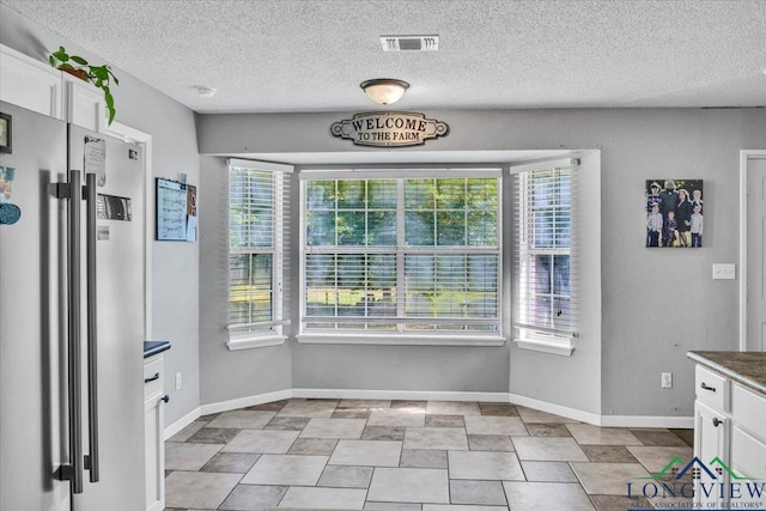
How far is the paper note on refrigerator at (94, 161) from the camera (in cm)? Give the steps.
Endpoints: (98, 137), (98, 186)
True span ≈ 16.5 cm
Span in pixels = 186 - 137 = 49 px
Focal length ≈ 570 px
Depth = focal length * true span / span in pixels = 570 * 16.5 / 49 = 191.9 cm
